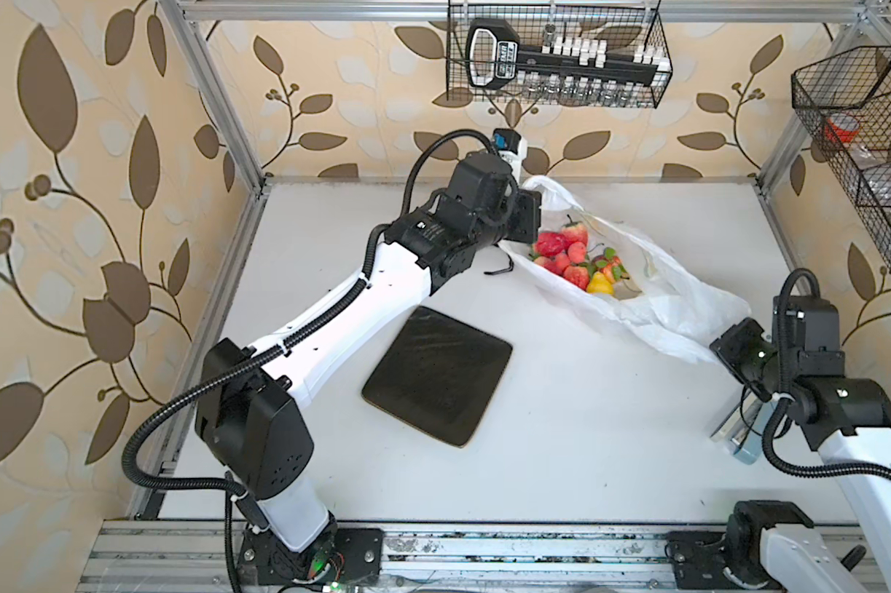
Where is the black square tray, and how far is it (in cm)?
(440, 375), 92.8 cm
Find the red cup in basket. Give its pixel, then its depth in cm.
(841, 127), 89.2 cm
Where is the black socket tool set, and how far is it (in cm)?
(497, 60), 86.2 cm
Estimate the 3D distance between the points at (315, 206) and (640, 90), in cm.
73.2
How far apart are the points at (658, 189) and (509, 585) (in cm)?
89.0
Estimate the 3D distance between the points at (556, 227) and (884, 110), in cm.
57.6
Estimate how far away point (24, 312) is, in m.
0.652
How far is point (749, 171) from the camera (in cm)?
124.4
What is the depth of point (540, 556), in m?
0.760
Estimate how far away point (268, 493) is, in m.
0.471
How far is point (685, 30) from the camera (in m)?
0.983
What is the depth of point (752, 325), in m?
0.703
